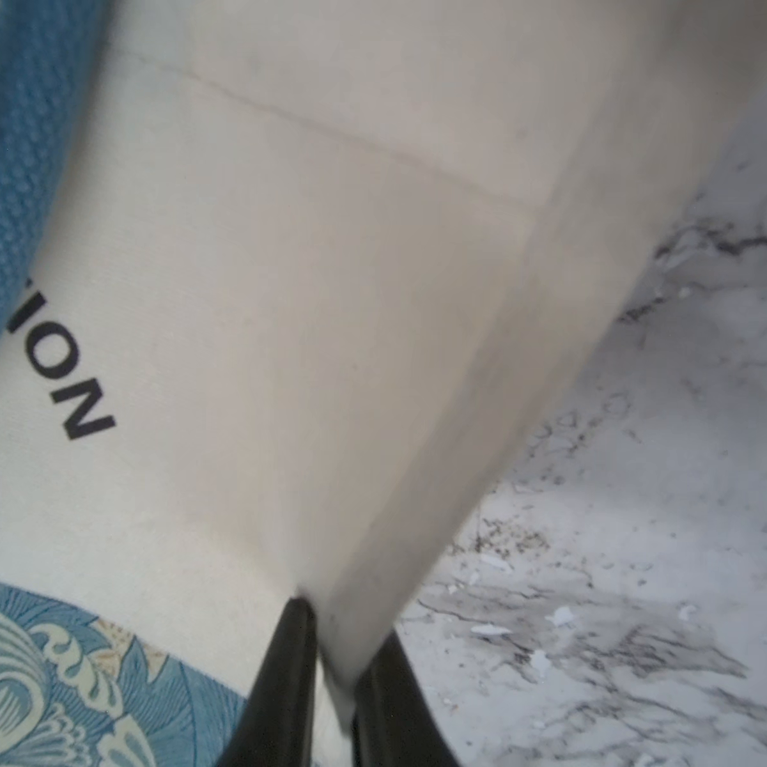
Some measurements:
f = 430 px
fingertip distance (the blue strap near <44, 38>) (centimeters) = 11
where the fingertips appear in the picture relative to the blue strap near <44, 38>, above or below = below
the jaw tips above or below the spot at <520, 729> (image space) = above
